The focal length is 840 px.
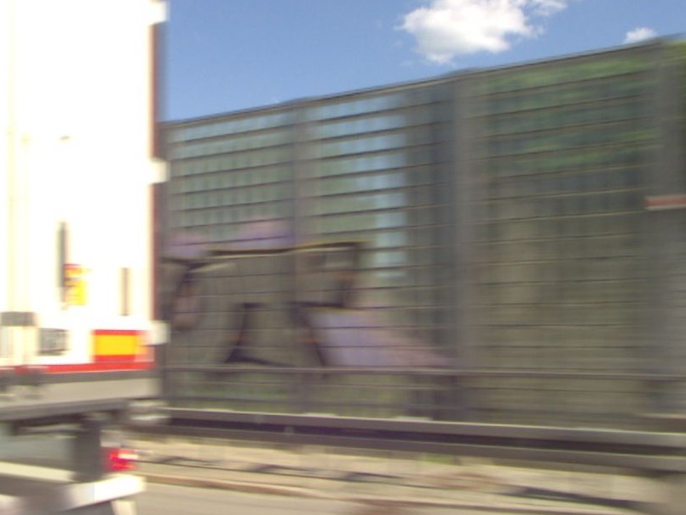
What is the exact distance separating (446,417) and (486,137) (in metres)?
3.09

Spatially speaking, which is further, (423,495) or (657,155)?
(657,155)

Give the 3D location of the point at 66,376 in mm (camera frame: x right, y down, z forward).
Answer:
(-1237, 508, 3604)

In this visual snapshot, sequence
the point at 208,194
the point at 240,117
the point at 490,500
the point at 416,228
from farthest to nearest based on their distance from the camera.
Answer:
the point at 208,194
the point at 416,228
the point at 490,500
the point at 240,117

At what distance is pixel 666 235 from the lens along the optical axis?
8.72 m

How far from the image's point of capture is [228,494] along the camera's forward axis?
8.19m

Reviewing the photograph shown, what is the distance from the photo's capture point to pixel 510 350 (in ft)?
30.3

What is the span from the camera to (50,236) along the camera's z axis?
3735mm

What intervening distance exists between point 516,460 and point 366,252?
3157mm

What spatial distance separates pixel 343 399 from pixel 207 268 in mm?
2487

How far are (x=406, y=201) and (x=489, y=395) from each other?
2429 mm

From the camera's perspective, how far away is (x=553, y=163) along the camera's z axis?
31.9 ft

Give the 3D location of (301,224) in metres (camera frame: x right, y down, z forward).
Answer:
(-0.54, -0.38, 10.36)

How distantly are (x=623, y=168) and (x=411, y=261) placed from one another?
2.62m

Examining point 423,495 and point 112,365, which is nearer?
point 112,365

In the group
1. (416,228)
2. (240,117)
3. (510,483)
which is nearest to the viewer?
(240,117)

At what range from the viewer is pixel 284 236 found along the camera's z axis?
10483mm

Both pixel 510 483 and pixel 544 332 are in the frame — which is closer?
pixel 510 483

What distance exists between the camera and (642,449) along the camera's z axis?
291 inches

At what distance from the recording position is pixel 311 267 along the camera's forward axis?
10.3m

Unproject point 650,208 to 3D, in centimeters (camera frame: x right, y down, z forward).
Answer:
(314, -46, 925)

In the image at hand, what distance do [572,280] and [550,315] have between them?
1.68ft

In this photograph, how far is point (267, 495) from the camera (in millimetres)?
8117
